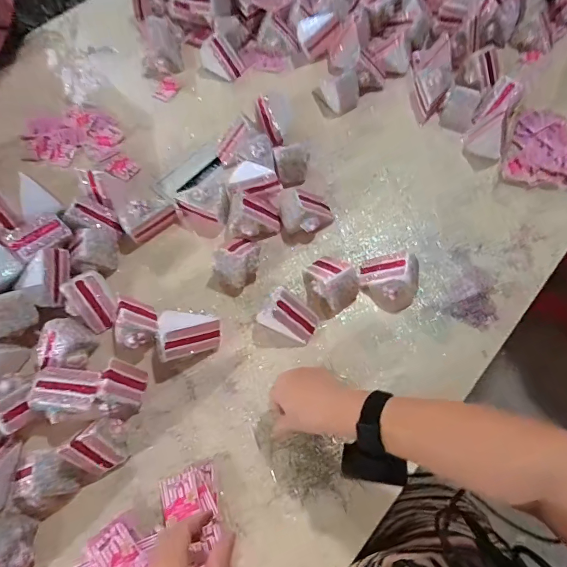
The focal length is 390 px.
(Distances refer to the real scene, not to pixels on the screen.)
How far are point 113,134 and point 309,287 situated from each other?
503 millimetres

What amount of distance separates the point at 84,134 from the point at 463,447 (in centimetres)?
82.0

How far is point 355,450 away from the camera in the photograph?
1.366ft

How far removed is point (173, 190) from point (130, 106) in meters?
0.243

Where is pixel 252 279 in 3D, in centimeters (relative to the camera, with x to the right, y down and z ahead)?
(-5.0, -0.6, 63.6)

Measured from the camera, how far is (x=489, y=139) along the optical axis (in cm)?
71.0

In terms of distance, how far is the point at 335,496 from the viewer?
51.4 centimetres

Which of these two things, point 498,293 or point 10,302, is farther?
point 498,293

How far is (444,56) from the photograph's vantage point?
2.539 ft

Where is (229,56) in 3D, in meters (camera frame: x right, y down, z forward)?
(-0.113, -0.475, 0.821)

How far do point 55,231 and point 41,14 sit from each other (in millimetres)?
664

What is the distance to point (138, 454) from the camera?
0.545m

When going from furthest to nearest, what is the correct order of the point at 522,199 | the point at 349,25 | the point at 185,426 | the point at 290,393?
the point at 349,25 > the point at 522,199 > the point at 185,426 > the point at 290,393

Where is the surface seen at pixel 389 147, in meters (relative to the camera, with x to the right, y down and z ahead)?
(0.203, -0.260, 0.751)

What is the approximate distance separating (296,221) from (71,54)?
687mm

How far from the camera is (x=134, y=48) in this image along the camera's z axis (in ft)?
2.852

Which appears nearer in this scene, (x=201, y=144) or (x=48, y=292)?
(x=48, y=292)

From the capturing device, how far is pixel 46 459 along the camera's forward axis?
1.587ft

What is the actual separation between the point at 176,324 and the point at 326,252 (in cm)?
26.8

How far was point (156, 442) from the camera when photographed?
0.551m

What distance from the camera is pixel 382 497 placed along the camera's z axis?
505 millimetres

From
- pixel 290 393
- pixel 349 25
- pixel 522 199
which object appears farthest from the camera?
pixel 349 25

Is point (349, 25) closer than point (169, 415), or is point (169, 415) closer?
point (169, 415)
